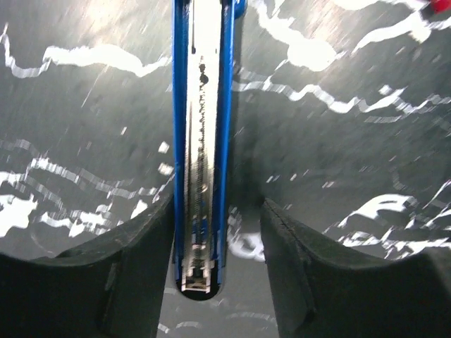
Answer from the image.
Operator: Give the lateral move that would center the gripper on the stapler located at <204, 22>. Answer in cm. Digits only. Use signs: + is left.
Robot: 0.5
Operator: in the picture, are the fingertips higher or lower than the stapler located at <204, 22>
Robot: lower
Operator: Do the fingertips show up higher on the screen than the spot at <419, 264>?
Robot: yes
